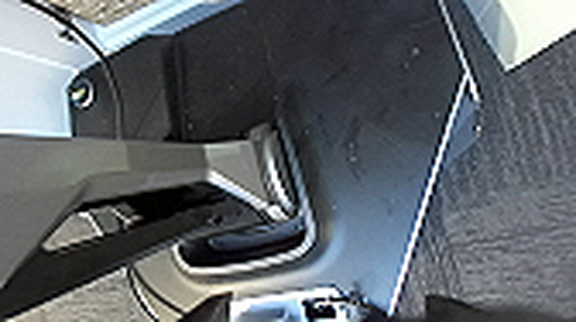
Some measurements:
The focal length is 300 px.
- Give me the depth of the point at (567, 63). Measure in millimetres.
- 555 mm
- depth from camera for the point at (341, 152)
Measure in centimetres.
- 39.6 cm
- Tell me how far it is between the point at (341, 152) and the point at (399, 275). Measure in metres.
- 0.167 m
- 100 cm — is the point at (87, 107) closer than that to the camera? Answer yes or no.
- Yes
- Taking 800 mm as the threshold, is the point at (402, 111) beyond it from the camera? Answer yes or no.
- No
